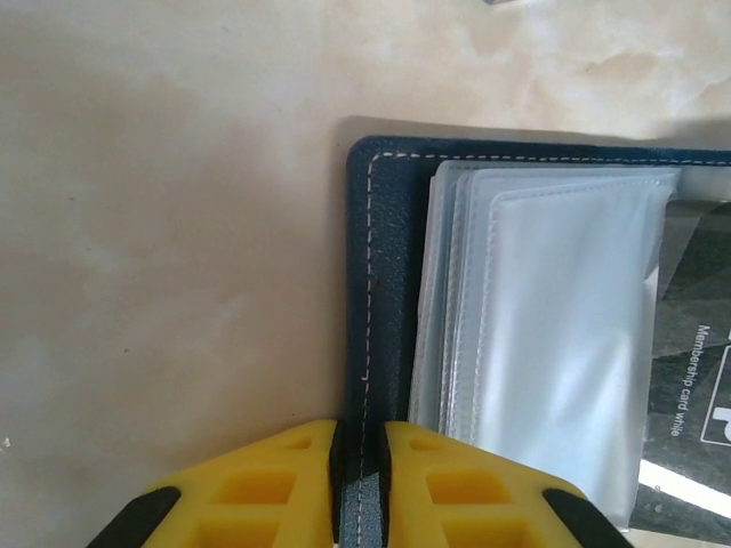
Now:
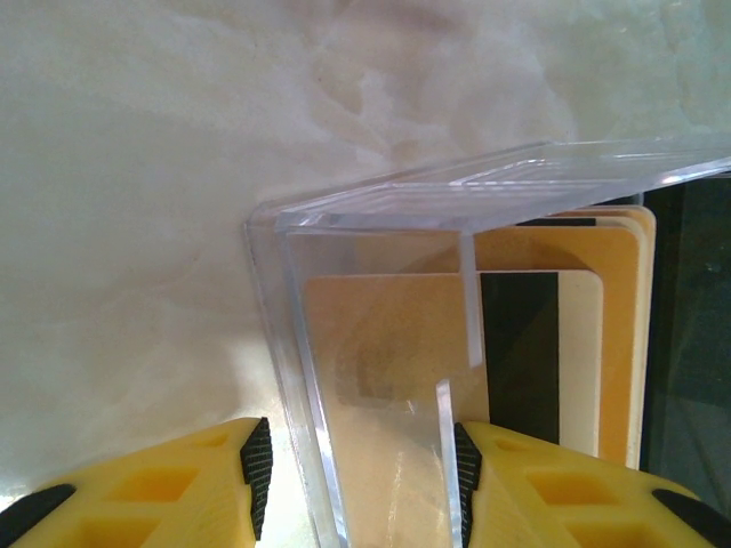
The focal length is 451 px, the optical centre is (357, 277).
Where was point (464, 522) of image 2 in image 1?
on the gripper
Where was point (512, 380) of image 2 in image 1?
out of view
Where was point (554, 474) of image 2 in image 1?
on the gripper
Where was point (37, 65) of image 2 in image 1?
out of view
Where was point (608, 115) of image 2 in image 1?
out of view
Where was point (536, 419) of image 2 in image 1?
moved
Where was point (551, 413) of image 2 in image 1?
moved
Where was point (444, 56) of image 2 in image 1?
out of view
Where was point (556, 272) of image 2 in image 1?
out of view
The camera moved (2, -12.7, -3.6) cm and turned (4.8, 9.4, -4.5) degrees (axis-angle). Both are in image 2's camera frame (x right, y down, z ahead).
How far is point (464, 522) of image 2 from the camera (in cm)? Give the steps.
Same point in image 1: it moves with the camera, so can't triangulate
Depth ≈ 8.6 cm
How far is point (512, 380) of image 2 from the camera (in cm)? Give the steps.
Same point in image 1: out of view, so can't triangulate
Depth ≈ 8.2 cm
